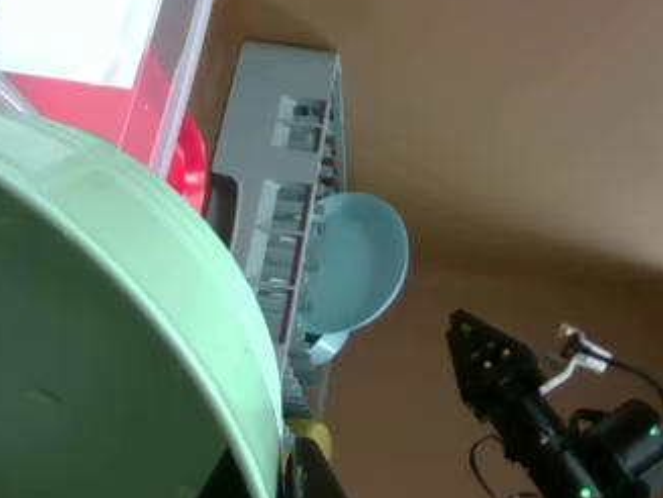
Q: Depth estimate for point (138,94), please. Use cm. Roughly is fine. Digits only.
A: 20
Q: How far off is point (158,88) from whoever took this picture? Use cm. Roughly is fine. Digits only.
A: 21
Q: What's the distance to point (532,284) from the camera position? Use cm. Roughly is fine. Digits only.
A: 124
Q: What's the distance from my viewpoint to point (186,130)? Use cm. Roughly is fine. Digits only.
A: 50
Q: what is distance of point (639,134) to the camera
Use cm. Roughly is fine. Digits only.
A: 78
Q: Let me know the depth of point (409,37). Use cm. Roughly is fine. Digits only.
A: 67
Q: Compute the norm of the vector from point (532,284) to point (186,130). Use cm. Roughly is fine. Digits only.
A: 89
